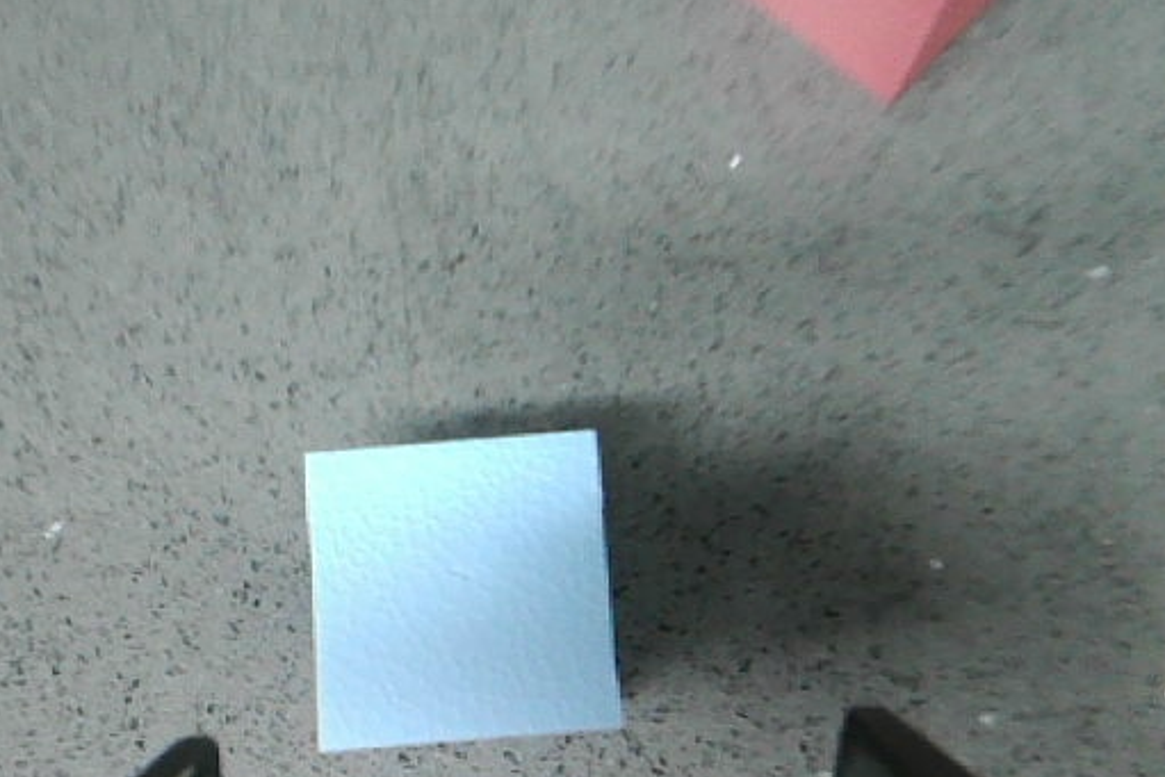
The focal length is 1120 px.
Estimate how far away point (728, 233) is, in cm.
29.7
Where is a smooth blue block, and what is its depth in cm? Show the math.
Position in the image: (461, 573)
Opposite edges: (448, 444), (471, 737)
Span in the image = √((471 − 448)² + (737 − 444)²) = 294 px
Actual span ≈ 5.9 cm
Distance = focal length × actual span ÷ span in the image = 1120 × 5.9 ÷ 294 = 22.5 cm
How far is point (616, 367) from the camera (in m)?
0.292
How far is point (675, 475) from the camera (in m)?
0.287
